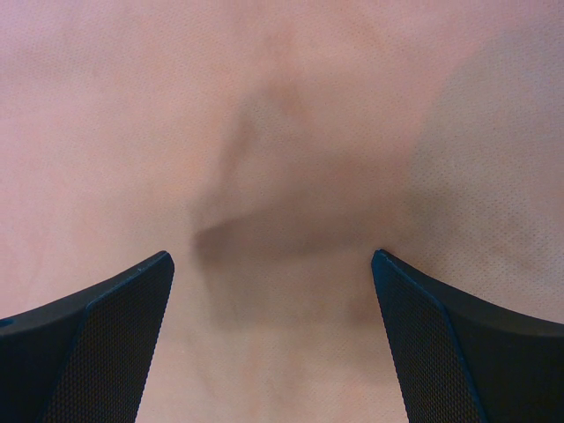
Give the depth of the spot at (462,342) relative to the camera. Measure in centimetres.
7.4 cm
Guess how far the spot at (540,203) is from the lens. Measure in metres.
0.133 m
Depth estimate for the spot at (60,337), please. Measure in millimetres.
76 mm
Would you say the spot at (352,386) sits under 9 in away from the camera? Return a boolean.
true
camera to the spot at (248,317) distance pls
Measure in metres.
0.170 m
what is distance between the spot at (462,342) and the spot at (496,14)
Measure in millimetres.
116 mm
